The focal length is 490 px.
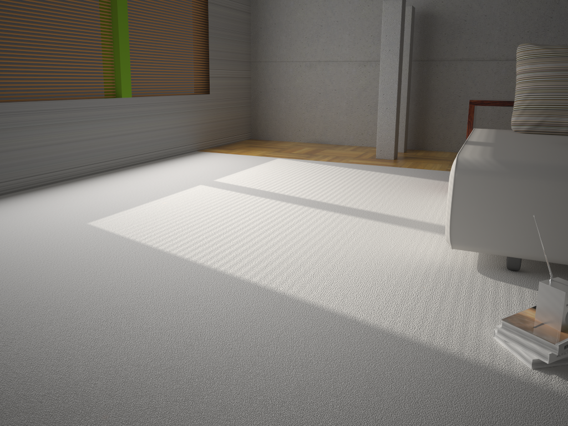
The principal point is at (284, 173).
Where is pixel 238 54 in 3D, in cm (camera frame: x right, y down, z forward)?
(-60, -159, 655)

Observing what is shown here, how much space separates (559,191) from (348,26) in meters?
4.66

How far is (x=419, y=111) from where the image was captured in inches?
239

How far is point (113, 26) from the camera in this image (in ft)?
14.8

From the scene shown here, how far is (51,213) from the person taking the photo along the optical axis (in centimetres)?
310

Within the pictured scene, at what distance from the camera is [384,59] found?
520 cm

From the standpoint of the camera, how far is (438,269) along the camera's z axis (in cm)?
225

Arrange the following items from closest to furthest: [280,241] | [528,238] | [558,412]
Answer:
[558,412]
[528,238]
[280,241]

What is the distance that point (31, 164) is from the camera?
3776mm

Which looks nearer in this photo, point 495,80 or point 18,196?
point 18,196

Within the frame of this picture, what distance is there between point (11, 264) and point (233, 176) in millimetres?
2293

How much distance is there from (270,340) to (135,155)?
3601 mm

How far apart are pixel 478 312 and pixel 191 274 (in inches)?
46.7

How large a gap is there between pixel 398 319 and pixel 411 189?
7.39ft

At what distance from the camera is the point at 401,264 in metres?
2.31

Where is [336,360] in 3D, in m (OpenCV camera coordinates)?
(0.16, 0.58, 1.51)

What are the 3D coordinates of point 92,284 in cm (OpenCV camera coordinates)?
(-80, 46, 205)

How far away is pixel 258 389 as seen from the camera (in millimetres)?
1366

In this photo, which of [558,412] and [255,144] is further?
[255,144]

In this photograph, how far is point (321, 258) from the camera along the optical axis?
2370 millimetres

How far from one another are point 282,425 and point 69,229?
201 centimetres

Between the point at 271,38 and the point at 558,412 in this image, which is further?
the point at 271,38

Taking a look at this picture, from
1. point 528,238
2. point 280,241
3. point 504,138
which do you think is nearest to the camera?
point 528,238
